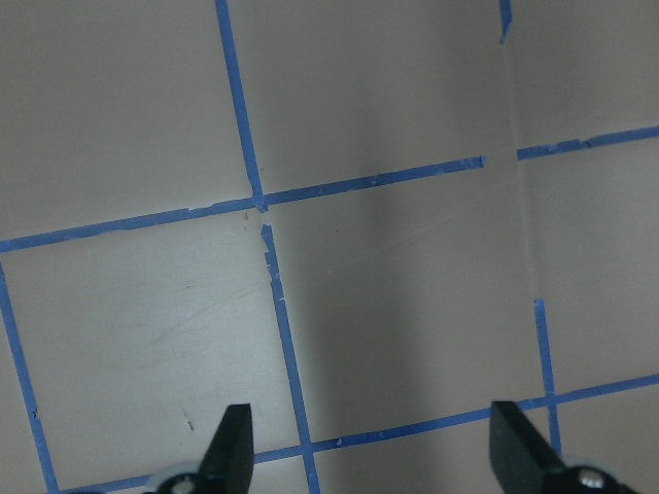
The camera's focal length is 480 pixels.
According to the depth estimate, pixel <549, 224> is 44.3 centimeters from the camera.
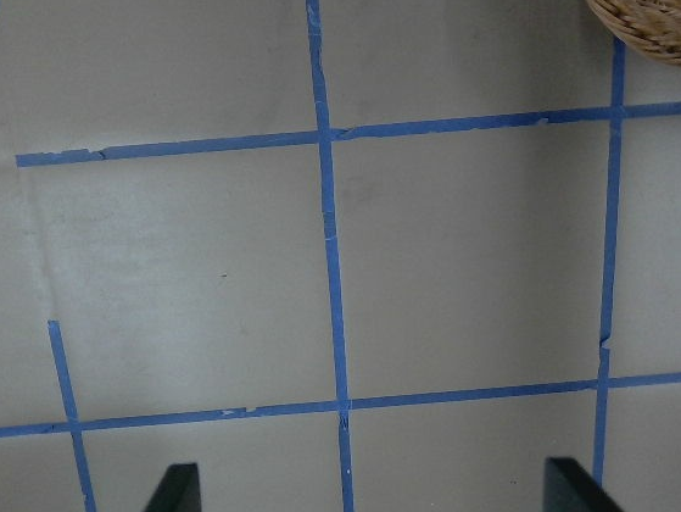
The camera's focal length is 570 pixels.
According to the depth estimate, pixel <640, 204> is 48.3 centimeters from the camera.
